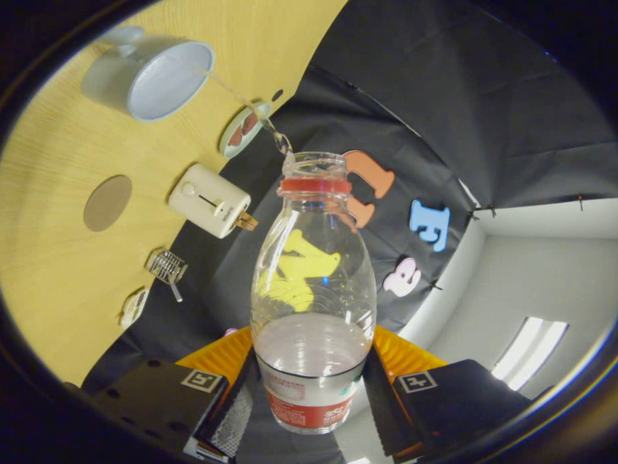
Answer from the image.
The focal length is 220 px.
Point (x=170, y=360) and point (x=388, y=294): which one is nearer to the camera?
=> Point (x=170, y=360).
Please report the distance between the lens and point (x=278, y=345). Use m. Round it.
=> 0.08 m.
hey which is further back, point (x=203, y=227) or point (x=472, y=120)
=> Point (x=472, y=120).
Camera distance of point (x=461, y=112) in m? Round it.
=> 0.64 m.
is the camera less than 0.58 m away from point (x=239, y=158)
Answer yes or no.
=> No.
